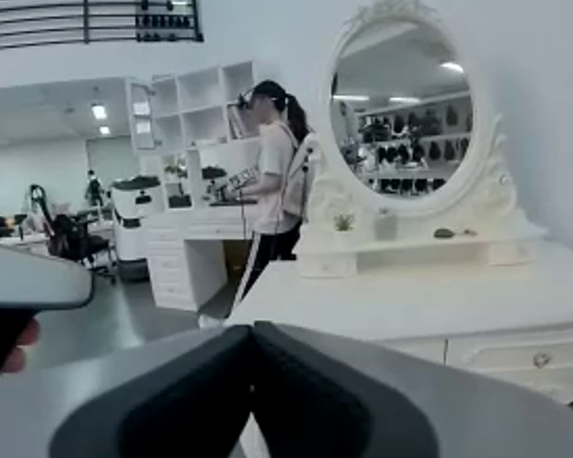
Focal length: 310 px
In this image, the depth of the surface at 482,252 is roughly 86.1 centimeters.
Seen from the camera, the white dressing table seen at 461,304 lies at a depth of 71.3 centimeters.
The distance from the surface at 111,344 to the drawer seen at 499,350 is 222.7 centimeters.
The distance between the lens and the surface at 9,192 is 408.6 centimeters.
Of the surface at 215,44 and the drawer seen at 499,350, the one farther from the camera is the surface at 215,44.
From where the picture was taken, the surface at 478,123 is about 87.1 centimeters away.
Measured in 3D, the distance from the white dressing table seen at 461,304 to the surface at 478,123 is 54.6 centimeters.
